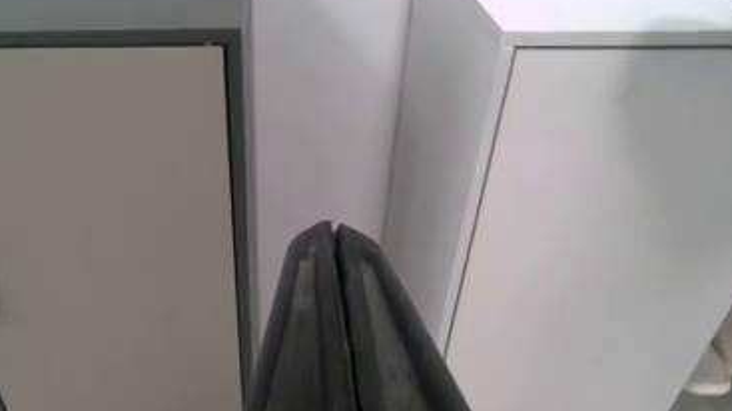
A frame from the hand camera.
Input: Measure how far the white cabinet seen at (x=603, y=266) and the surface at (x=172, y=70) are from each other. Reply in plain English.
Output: Estimated: 34.4 cm.
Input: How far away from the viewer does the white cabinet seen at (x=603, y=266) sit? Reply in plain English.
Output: I'd estimate 51.5 cm.
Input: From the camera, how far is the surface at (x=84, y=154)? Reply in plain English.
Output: Depth: 41.9 cm.
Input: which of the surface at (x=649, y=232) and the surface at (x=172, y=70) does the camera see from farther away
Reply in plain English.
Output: the surface at (x=649, y=232)
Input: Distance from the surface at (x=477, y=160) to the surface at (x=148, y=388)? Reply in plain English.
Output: ~33.7 cm
